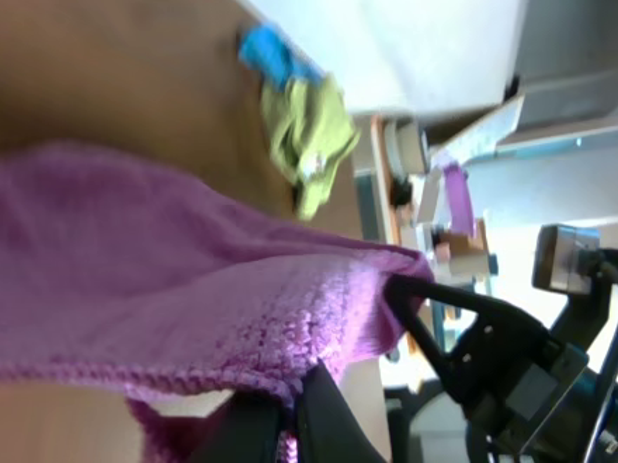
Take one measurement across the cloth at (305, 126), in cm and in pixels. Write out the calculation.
Actual size ≈ 15.6 cm
Opposite edges: (287, 84), (332, 187)
Apparent size = √((332 − 287)² + (187 − 84)²) = 112 px
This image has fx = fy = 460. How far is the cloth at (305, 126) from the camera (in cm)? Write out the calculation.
Distance from the camera = focal length × actual size ÷ apparent size = 460 × 15.6 ÷ 112 = 64.1 cm
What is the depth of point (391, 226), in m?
1.307
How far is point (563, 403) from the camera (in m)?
0.237
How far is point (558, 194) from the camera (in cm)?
287.1
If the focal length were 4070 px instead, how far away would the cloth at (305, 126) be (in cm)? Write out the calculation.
Distance from the camera = focal length × actual size ÷ apparent size = 4070 × 15.6 ÷ 112 = 566.9 cm
